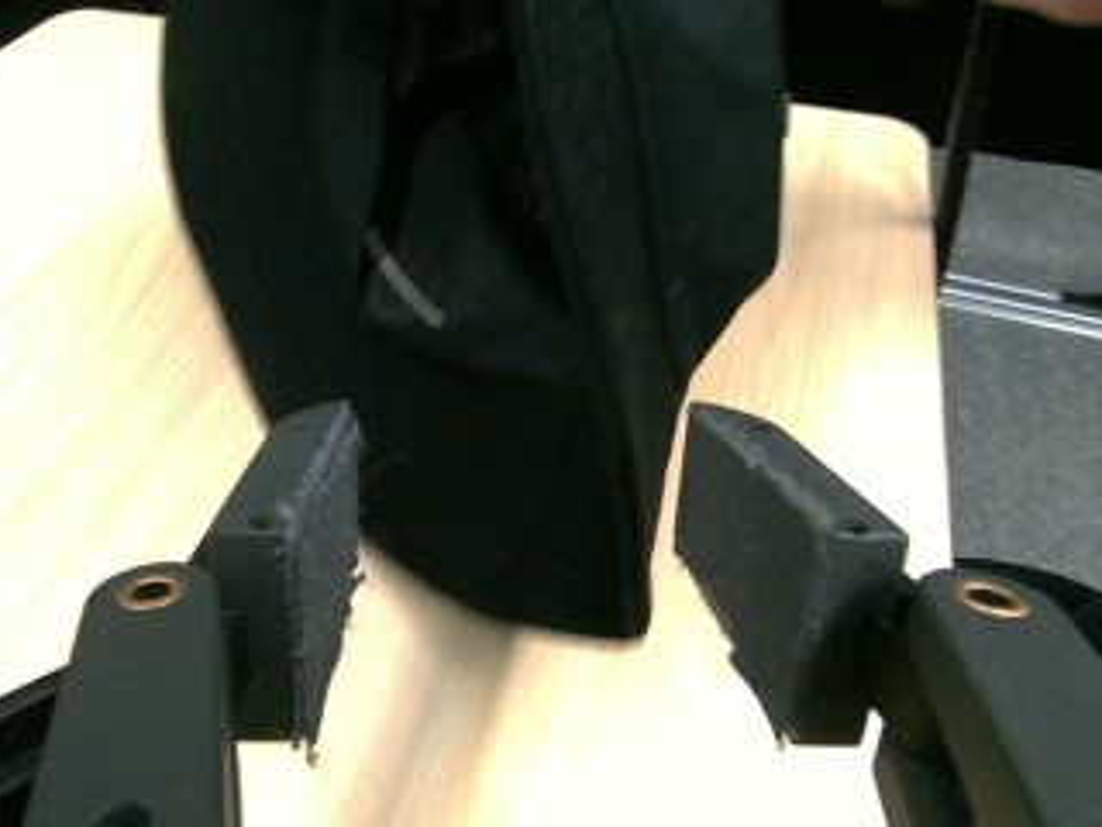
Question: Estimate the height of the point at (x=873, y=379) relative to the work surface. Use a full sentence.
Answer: Measured up from the work surface, the point at (x=873, y=379) is at 0.0cm.

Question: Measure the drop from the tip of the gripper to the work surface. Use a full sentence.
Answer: To bring its tips level with the work surface, the hand must descend 13.7cm.

